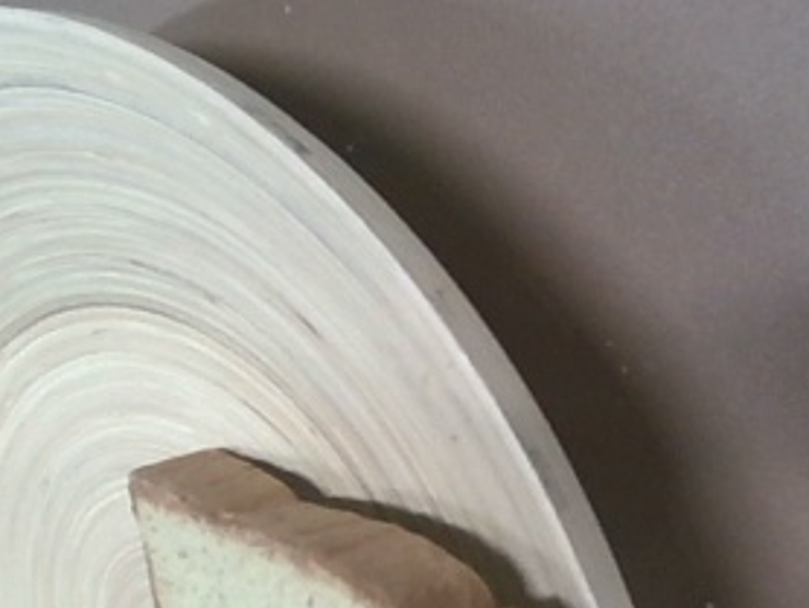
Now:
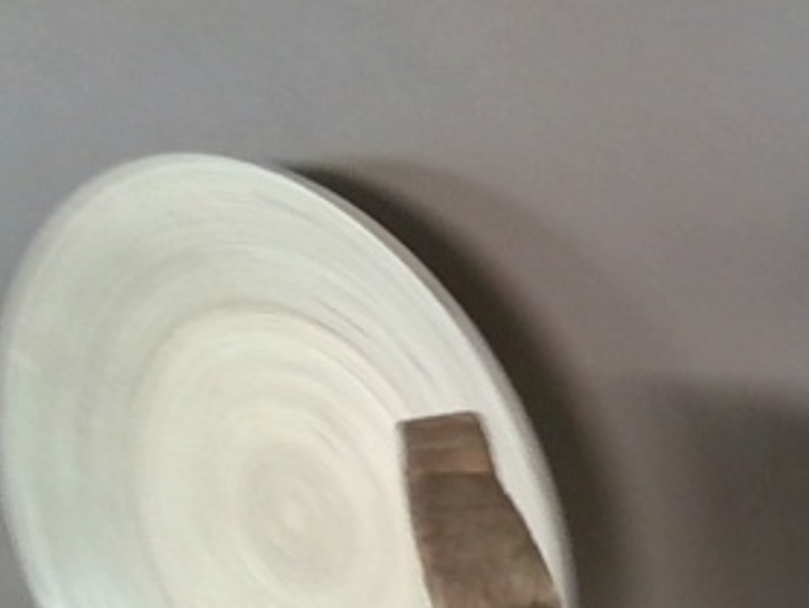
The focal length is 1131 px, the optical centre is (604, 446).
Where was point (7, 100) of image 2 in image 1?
out of view
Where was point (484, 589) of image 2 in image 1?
moved
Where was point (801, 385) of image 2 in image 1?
out of view
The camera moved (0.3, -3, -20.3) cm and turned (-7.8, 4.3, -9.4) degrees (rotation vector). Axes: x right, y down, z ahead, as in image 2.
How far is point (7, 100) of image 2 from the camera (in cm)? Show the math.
Same point in image 1: out of view, so can't triangulate
Depth by eye ≈ 50.9 cm
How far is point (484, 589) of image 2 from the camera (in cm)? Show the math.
Same point in image 1: it moved, so can't triangulate
Depth by eye ≈ 16.7 cm
